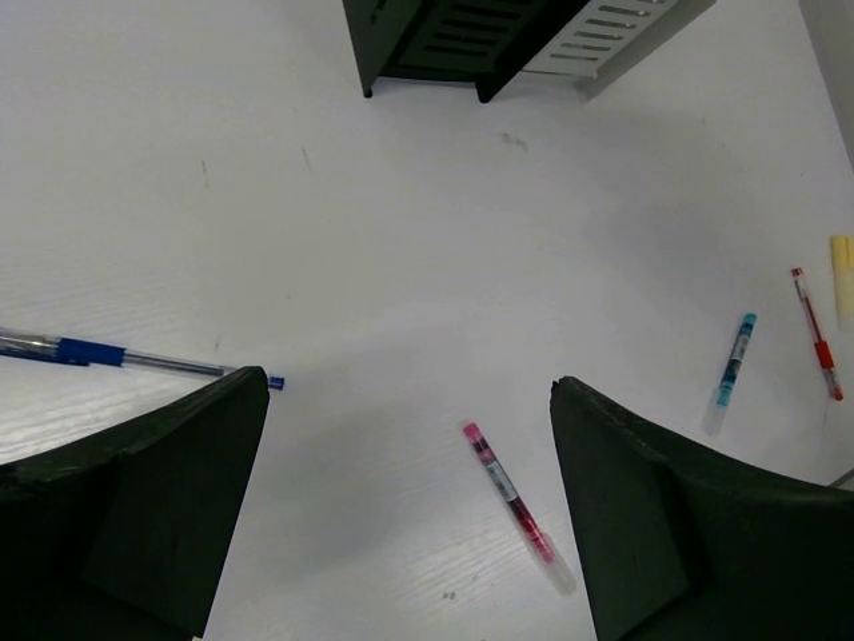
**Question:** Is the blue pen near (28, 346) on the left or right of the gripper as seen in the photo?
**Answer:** Left

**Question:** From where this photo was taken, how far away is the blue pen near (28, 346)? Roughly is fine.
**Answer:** 0.25 metres

